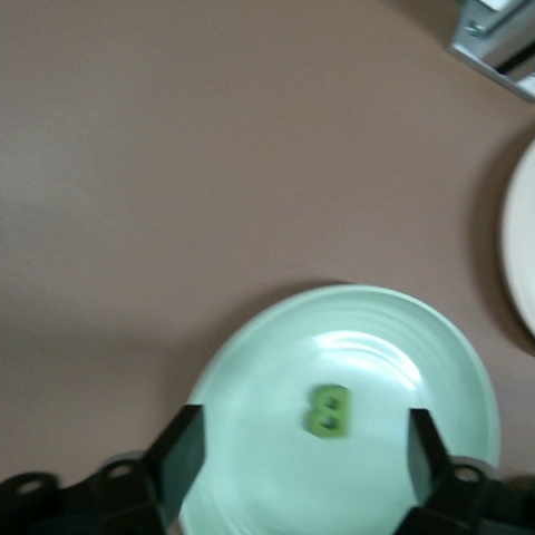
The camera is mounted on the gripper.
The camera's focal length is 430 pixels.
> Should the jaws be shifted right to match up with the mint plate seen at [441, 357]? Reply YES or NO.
YES.
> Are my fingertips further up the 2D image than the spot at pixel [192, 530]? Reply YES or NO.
YES.
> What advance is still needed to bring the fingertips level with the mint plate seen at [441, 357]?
11.8 cm.
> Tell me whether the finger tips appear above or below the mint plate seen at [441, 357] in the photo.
Below.
